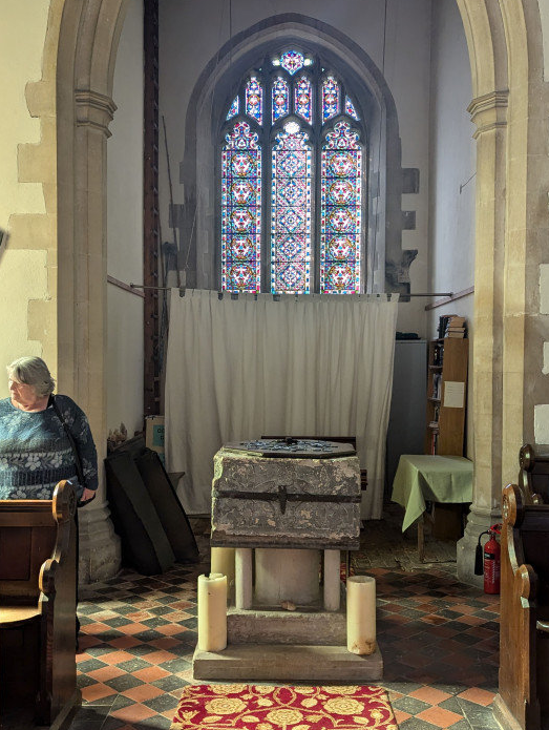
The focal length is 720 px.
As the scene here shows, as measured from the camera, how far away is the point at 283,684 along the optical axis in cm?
338

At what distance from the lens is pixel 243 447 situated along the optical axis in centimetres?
390

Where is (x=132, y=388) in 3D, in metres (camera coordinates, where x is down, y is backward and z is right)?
(0.22, -6.85, -1.34)

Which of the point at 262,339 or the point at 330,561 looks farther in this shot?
the point at 262,339

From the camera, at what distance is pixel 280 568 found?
3.85m

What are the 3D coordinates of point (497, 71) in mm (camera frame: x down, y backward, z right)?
(-1934, -4813, 1470)

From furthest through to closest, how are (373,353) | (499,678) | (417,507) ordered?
(373,353) → (417,507) → (499,678)

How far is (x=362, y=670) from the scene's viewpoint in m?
3.46

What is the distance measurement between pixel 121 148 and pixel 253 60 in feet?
10.8

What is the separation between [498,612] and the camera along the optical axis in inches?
171

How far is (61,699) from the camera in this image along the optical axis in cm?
293

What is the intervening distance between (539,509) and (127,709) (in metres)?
1.97

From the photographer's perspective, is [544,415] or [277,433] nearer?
[544,415]

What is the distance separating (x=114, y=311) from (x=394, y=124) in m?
4.42

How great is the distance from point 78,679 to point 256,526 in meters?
1.11

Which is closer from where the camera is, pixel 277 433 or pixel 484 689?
pixel 484 689

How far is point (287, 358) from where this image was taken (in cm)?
724

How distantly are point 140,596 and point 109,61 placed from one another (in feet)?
11.6

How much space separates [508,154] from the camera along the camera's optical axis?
15.7 feet

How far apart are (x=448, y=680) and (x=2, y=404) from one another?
99.1 inches

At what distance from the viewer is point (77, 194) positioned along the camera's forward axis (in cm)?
484

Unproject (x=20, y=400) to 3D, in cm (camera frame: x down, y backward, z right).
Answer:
(17, -340, -119)

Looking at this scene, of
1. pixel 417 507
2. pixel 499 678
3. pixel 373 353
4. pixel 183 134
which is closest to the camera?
pixel 499 678
